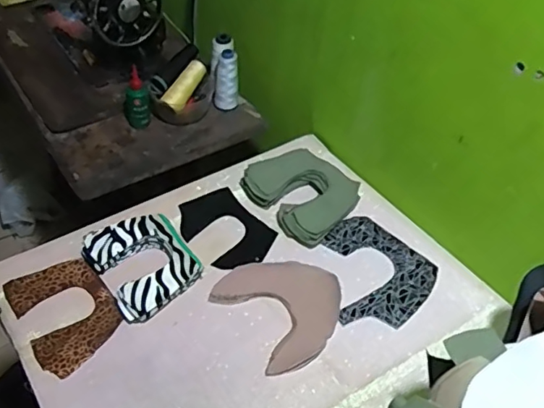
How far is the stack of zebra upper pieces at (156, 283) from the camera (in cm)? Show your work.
Edges: (89, 232), (149, 320)
Physical size ≈ 15.3 cm
Size in the image = sqrt((149 - 89)^2 + (320 - 232)^2) = 107 px
Focal length ≈ 530 px
Depth = focal length * physical size / size in the image = 530 * 15.3 / 107 = 75.8 cm
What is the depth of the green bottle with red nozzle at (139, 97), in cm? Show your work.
Edges: (133, 64), (139, 129)
Physical size ≈ 11.9 cm
Size in the image = sqrt((139 - 133)^2 + (129 - 64)^2) = 65 px
Depth = focal length * physical size / size in the image = 530 * 11.9 / 65 = 97.0 cm
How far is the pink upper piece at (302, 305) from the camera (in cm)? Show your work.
Edges: (207, 300), (341, 300)
Physical size ≈ 18.4 cm
Size in the image = 341 - 207 = 134 px
Depth = focal length * physical size / size in the image = 530 * 18.4 / 134 = 72.8 cm
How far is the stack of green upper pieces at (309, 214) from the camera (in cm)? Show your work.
Edges: (249, 164), (324, 237)
Physical size ≈ 16.8 cm
Size in the image = sqrt((324 - 249)^2 + (237 - 164)^2) = 105 px
Depth = focal length * physical size / size in the image = 530 * 16.8 / 105 = 84.8 cm
